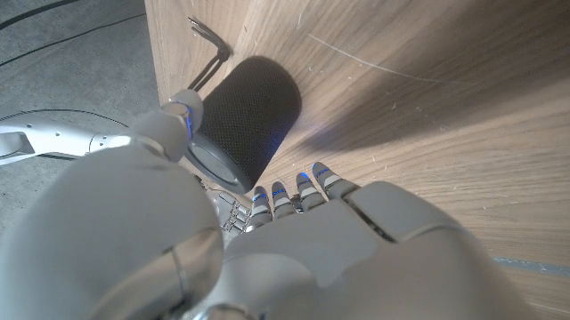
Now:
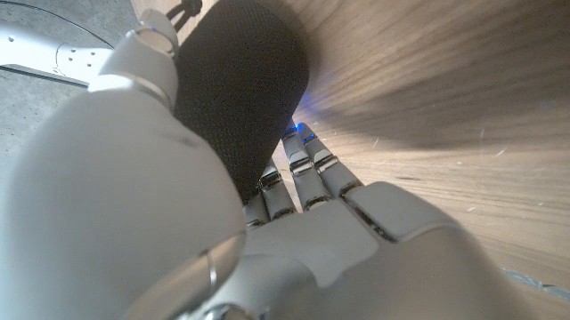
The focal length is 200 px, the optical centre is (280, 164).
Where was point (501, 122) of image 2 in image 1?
[382, 151]
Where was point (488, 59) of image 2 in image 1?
[362, 125]
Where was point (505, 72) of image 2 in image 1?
[371, 130]
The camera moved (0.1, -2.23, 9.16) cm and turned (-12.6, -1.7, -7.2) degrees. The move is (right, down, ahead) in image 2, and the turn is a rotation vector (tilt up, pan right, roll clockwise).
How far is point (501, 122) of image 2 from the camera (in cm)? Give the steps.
Same point in image 1: (382, 151)
Lens distortion: small
Without the rotation = (382, 151) rotated by (12.6, 1.7, 7.2) degrees = (397, 119)
Shift in x = 397 - 501 = -104 px
Pixels from centre = 397 - 280 = 117 px
Depth = (focal length * move right - pixels from centre * move ahead) / shift = (200 * 0.1 - 117 * 9.16) / (-104) = (20 - 1071.72) / (-104) = -1051.72 / (-104) = 10.1 cm
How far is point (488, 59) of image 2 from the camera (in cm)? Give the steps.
Same point in image 1: (362, 125)
Lens distortion: small, but non-square pixels can throw off triangulation
Depth by eye ≈ 8.5 cm
